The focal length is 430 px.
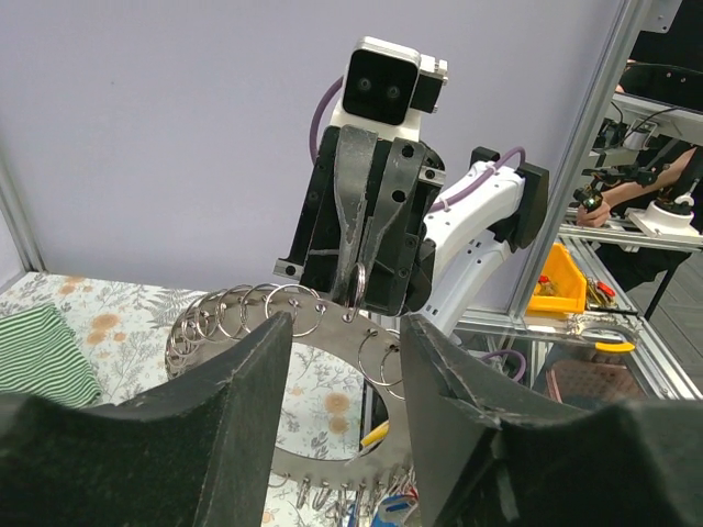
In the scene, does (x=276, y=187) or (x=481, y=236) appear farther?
(x=276, y=187)

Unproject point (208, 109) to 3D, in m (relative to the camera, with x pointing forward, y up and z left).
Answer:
(0.713, 0.269, 0.246)

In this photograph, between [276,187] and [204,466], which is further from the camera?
[276,187]

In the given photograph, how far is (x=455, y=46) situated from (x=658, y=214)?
3.090ft

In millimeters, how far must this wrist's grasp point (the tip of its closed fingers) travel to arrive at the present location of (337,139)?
126

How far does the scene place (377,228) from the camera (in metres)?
0.202

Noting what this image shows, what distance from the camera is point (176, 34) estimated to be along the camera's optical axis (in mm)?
654

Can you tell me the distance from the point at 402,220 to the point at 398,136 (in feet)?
0.196

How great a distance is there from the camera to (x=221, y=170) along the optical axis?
77.2 centimetres

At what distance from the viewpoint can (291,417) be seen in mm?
635

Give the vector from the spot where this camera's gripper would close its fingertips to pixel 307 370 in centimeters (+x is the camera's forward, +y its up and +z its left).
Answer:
(56.5, -15.1, 7.5)

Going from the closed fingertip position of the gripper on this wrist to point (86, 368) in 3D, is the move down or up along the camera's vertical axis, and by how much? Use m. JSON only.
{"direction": "down", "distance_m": 0.135}

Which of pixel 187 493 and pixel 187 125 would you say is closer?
pixel 187 493

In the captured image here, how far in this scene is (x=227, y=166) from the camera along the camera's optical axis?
0.766 m

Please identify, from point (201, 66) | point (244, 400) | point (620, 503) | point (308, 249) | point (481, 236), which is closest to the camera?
point (620, 503)

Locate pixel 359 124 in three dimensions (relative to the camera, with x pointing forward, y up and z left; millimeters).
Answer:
(262, 89, -3)

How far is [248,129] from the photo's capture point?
2.385 feet

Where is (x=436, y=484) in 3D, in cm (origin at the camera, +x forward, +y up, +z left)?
(8.9, -4.5, -1.7)

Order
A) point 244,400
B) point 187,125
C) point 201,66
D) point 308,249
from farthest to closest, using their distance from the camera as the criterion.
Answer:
1. point 187,125
2. point 201,66
3. point 308,249
4. point 244,400

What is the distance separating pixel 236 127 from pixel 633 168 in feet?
3.494

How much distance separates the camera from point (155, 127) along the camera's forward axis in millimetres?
737

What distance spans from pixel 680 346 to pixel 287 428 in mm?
2260

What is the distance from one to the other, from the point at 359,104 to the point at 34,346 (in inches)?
28.17

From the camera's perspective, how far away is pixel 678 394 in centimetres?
74.8

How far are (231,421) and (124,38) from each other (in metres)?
0.781

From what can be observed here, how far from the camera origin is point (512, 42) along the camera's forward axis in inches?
24.83

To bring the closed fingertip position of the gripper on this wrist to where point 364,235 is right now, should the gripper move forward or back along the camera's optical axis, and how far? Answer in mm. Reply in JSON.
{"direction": "forward", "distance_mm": 50}
